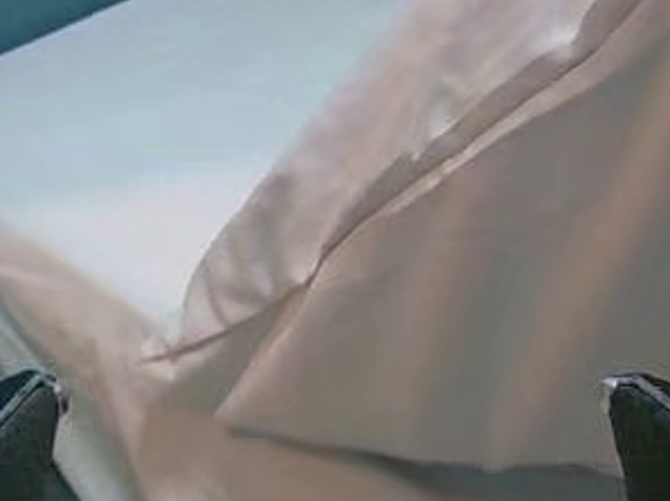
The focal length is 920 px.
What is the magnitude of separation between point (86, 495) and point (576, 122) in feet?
1.499

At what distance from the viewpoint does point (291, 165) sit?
0.286 meters

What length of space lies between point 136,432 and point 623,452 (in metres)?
0.410

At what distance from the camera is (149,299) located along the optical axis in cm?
49.1

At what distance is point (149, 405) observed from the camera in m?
0.471

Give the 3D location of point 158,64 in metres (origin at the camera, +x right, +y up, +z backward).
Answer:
(-0.146, 0.154, -0.765)

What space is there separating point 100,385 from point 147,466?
0.185 feet

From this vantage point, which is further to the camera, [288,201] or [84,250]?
[84,250]

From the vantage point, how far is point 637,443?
4.24 inches

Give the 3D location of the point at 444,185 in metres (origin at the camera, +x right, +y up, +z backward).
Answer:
(0.028, 0.017, -0.241)

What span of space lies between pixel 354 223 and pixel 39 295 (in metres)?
0.345

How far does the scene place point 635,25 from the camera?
0.205 m

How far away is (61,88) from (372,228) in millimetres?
551

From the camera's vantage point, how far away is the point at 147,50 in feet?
2.585

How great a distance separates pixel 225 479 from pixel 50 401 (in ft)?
1.102

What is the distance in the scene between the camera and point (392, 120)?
0.806ft

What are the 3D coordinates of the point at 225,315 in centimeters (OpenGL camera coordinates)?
(-4.0, -2.4, -33.6)

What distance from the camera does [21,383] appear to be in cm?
10.1

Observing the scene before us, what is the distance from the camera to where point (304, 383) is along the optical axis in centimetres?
31.9
